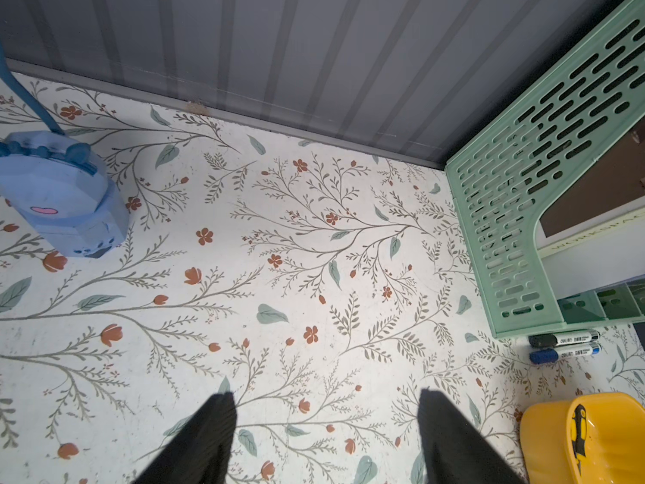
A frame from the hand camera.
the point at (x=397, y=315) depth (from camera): 33.4 centimeters
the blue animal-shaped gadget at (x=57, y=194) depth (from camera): 17.7 centimeters
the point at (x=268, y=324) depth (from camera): 27.8 centimeters
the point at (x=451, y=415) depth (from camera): 7.9 centimeters
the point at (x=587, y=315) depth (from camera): 34.3 centimeters
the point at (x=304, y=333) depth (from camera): 28.8 centimeters
